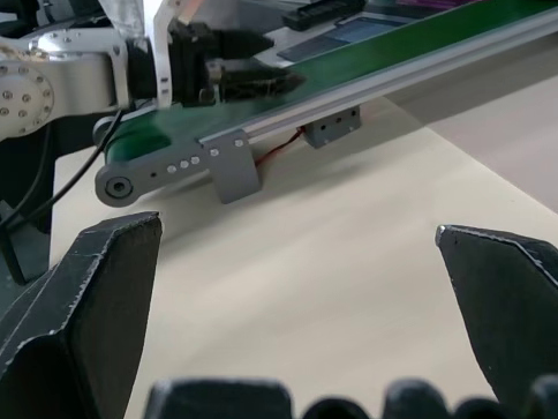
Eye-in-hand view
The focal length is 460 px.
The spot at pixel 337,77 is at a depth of 0.417 m.
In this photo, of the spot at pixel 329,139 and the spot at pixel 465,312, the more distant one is the spot at pixel 329,139.
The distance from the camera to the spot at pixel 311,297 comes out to 0.311 m.
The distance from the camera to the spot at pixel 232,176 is 0.398 m.
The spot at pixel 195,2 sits 0.323 m from the camera.
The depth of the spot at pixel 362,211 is 0.370 m.
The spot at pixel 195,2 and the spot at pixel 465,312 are 0.300 m apart.
